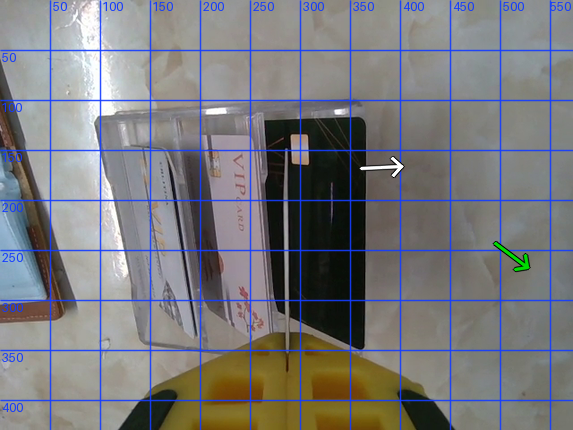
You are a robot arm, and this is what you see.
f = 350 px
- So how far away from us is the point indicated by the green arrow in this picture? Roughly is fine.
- 19 cm
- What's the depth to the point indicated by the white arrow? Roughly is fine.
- 18 cm
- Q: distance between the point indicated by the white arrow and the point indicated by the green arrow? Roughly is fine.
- 9 cm
